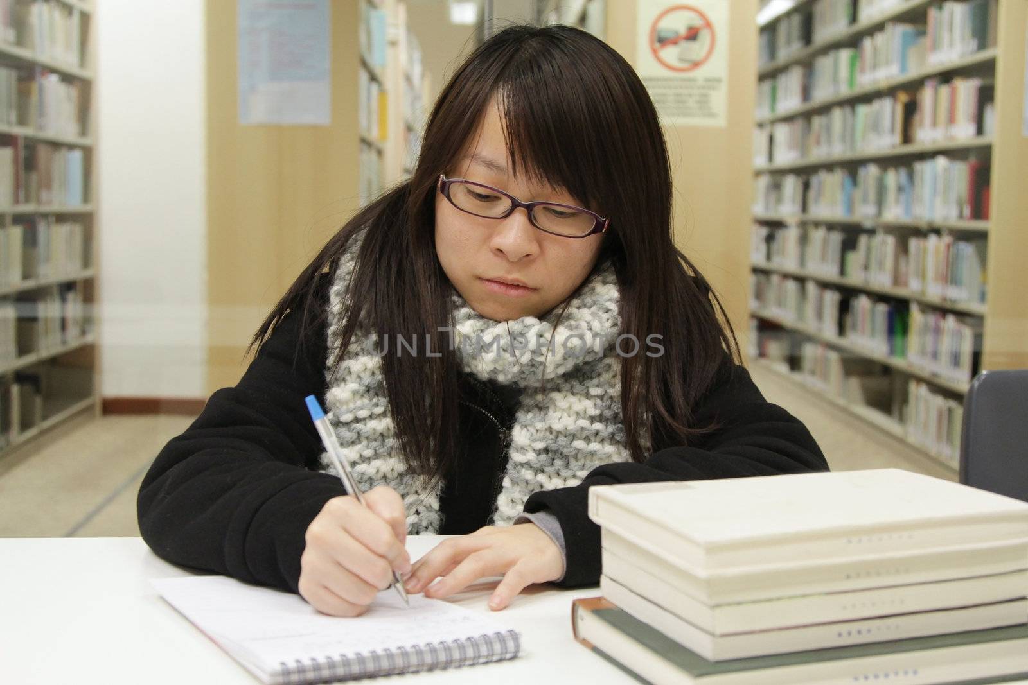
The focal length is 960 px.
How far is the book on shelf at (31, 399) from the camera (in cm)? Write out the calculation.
Edges: (24, 371), (27, 429)
Real size ≈ 18.9 cm
Size in the image = √((27 − 24)² + (429 − 371)²) = 58 px
Depth = focal length × real size ÷ size in the image = 960 × 18.9 ÷ 58 = 312.8 cm
